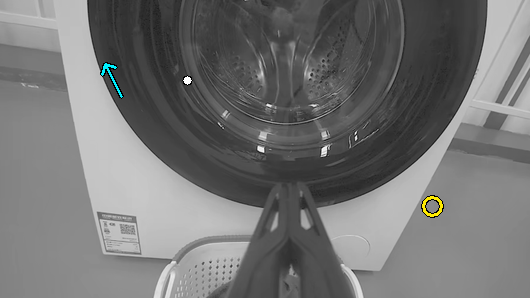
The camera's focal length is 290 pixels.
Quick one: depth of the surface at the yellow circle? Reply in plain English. I'd estimate 839 mm.
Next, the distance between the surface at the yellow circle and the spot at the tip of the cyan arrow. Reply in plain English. Close to 894 mm.
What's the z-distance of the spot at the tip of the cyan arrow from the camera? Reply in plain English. The spot at the tip of the cyan arrow sits about 343 mm away.
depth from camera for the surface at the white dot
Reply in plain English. Its depth is about 388 mm.
